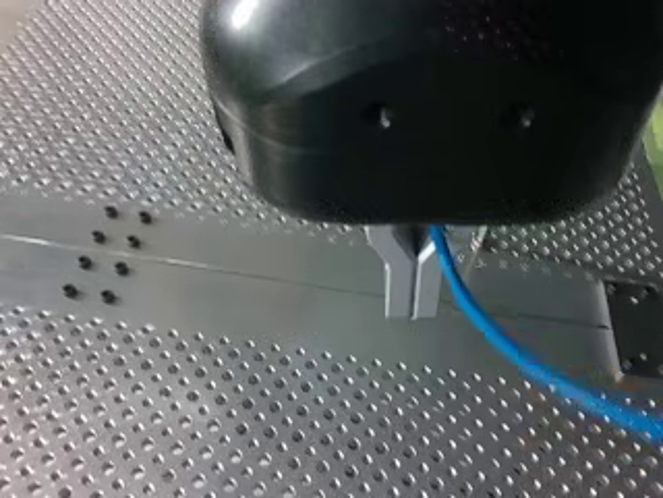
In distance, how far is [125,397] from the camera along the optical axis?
18.05 inches

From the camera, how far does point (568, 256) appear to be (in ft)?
1.916

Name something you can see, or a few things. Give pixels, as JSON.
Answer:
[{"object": "cable", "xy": [500, 343]}]

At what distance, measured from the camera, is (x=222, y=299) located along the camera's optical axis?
1.714ft

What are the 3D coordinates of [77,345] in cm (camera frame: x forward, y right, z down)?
(48.5, -19.0, 7.3)

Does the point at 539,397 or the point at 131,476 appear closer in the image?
the point at 131,476

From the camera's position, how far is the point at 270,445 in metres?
0.440

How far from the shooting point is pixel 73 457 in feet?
1.398

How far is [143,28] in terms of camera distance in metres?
0.786

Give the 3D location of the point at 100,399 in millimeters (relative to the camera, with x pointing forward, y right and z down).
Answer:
(456, -164, 107)

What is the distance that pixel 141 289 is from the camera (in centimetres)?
52.4

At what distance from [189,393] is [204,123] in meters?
0.318

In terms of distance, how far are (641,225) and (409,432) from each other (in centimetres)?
34.4

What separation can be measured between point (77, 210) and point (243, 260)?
15.7 cm

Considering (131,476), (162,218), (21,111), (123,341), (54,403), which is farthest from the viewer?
(21,111)

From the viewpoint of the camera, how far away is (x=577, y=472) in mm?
440

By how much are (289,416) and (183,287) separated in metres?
0.147

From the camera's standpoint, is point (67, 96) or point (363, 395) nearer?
point (363, 395)
